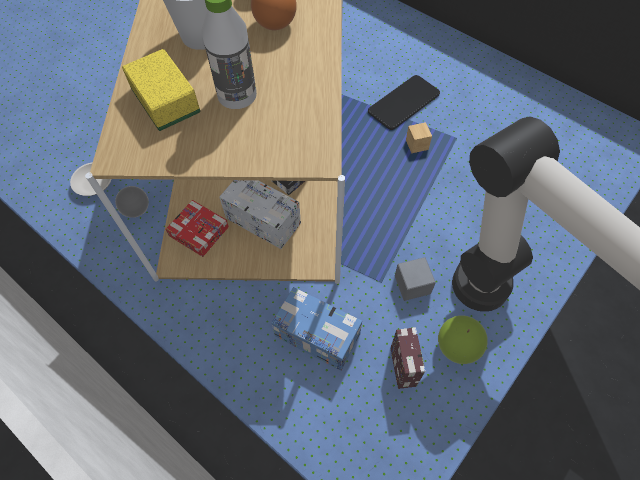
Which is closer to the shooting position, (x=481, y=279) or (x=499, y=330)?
(x=481, y=279)

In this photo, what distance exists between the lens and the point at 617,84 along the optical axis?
108.0 cm

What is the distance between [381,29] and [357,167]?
41.1 centimetres

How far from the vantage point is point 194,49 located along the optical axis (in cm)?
78.2

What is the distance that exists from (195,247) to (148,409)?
957mm

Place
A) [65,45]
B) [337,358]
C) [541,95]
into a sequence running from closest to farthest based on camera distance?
[337,358] < [541,95] < [65,45]

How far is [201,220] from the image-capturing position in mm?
956

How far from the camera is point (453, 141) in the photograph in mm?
1080

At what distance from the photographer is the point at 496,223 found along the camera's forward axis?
0.737 meters

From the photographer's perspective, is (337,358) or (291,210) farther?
(291,210)

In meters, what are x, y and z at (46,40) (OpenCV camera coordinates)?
(-0.641, -0.468, 1.245)

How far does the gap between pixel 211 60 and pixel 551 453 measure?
4.970 feet

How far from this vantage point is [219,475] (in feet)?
5.152

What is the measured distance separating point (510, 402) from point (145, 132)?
56.15 inches

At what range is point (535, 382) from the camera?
1.694 meters

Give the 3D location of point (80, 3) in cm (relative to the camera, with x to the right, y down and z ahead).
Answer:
(-59.1, -58.4, 131.0)

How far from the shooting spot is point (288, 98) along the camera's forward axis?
732mm
